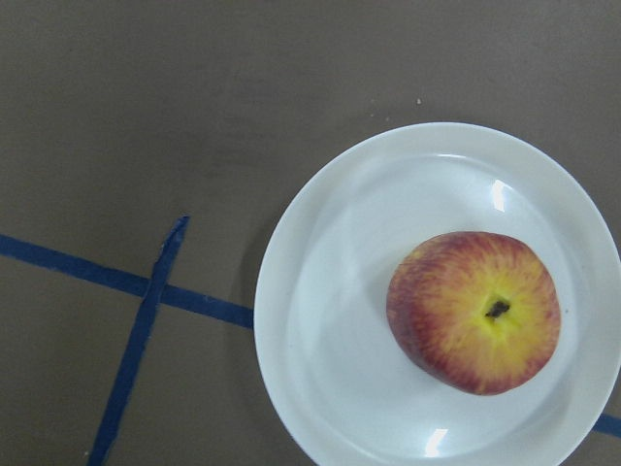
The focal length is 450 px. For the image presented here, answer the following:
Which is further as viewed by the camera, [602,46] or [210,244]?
[602,46]

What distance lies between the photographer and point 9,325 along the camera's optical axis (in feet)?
0.72

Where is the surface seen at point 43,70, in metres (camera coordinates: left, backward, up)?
(0.134, -0.224, 0.083)

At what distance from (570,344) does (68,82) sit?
0.936 feet

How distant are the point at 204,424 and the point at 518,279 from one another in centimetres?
16.0

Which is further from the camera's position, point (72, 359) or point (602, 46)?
point (602, 46)

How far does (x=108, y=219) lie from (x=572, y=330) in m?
0.24

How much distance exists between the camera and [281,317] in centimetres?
21.6

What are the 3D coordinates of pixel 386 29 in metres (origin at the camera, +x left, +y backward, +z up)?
(-0.040, -0.238, 0.109)

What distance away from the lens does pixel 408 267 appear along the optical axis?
0.646 feet

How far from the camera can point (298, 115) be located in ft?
0.76

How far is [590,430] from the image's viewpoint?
0.23 metres

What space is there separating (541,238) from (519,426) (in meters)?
0.10

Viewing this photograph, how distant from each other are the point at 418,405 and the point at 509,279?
86 mm

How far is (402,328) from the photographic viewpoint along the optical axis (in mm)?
192

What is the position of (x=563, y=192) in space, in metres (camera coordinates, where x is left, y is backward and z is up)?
(-0.125, -0.224, 0.021)

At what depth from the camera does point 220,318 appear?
22.4 cm

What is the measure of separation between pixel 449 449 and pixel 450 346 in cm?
8.1

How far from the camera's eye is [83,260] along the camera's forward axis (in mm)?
220

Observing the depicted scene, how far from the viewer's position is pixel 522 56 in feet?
0.80
